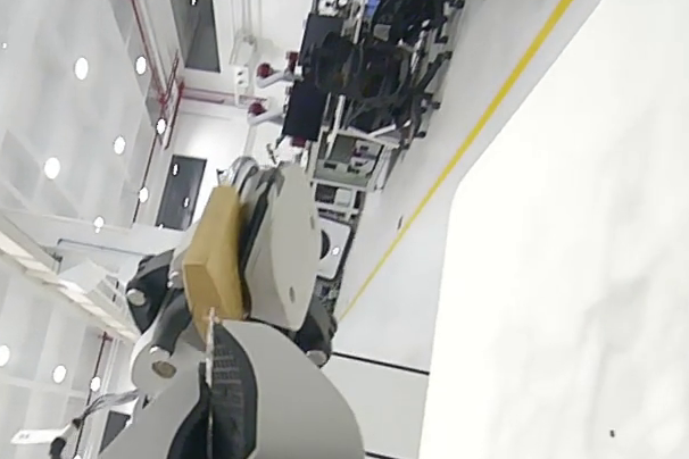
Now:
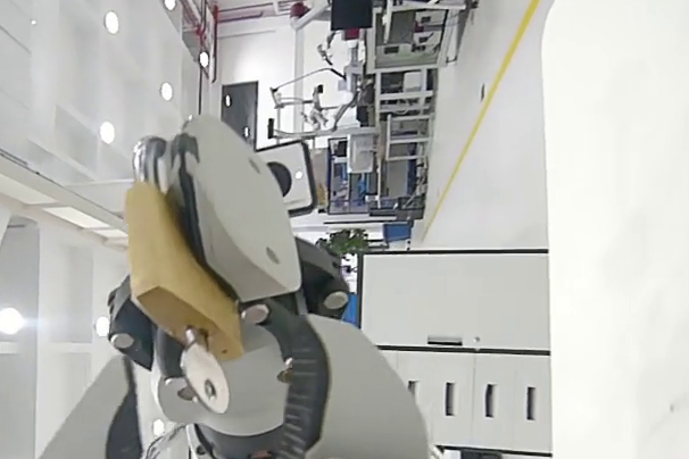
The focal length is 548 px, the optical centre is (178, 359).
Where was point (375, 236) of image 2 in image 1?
hidden
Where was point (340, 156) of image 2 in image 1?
hidden
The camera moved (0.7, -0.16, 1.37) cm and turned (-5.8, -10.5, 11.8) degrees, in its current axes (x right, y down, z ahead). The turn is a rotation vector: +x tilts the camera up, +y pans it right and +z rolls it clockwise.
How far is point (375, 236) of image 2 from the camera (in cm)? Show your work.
Match in image 1: hidden, so can't triangulate
Estimated depth ~ 656.6 cm
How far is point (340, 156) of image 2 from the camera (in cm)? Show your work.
Match in image 1: hidden, so can't triangulate
Estimated depth ~ 648.4 cm
